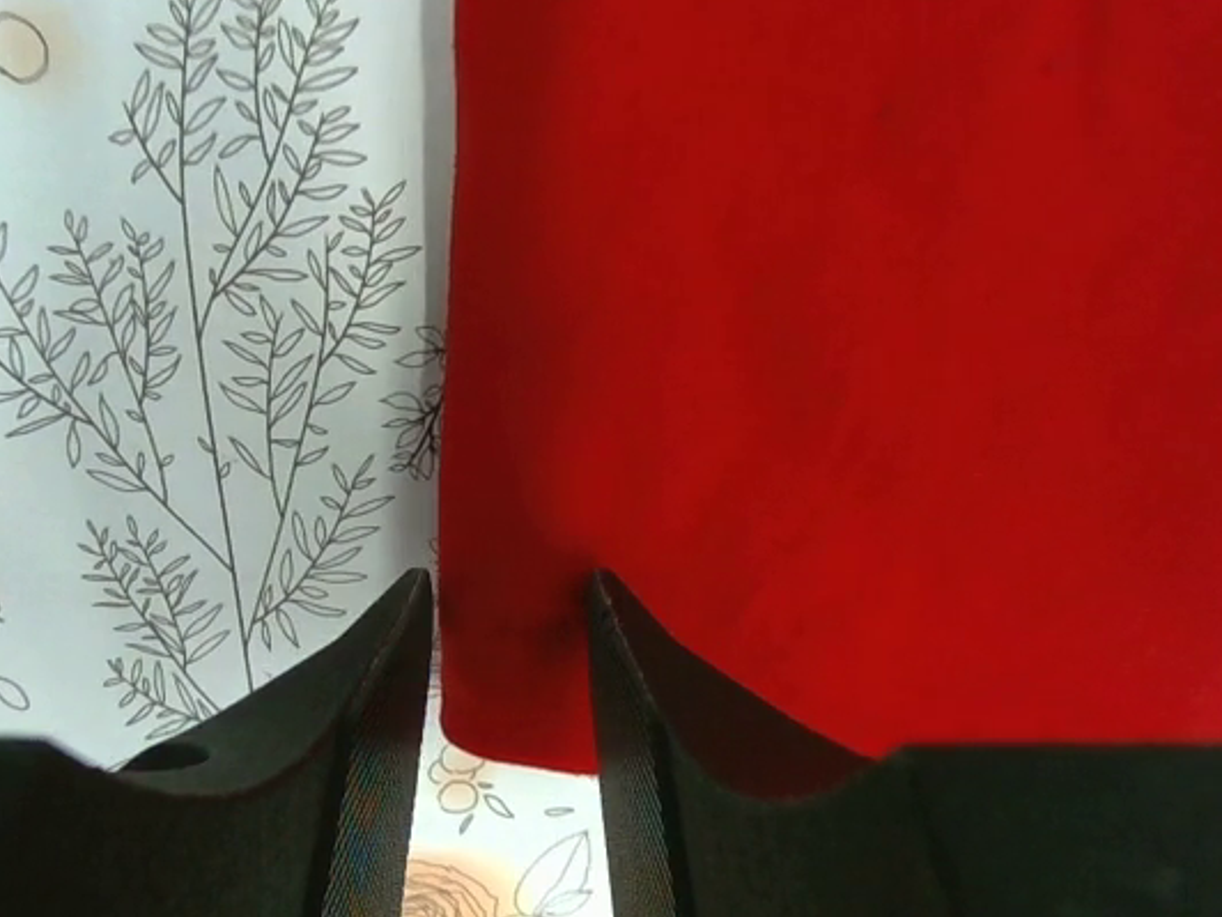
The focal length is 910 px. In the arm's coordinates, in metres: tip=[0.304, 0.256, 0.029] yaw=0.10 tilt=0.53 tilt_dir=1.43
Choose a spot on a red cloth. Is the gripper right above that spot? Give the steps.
Red cloth: at (848, 313)
Going straight down, the gripper lands at: (502, 572)
Offset right in the image ≈ 0.056 m
Offset up in the image ≈ 0.044 m
Image right, in the arm's axes = (cos(yaw), sin(yaw)) = (cos(0.10), sin(0.10)) = (0.995, 0.100)
Image up, in the arm's axes = (-sin(yaw), cos(yaw)) = (-0.100, 0.995)
Move = offset right × image right + offset up × image up = 0.056 × (0.995, 0.100) + 0.044 × (-0.100, 0.995) = (0.051, 0.049) m
New position = tip + move = (0.304, 0.256) + (0.051, 0.049) = (0.355, 0.305) m
Distance to move = √(0.051² + 0.049²) = 0.071 m
Lined up (within 0.02 m)? 0.071 ≥ 0.02, so no
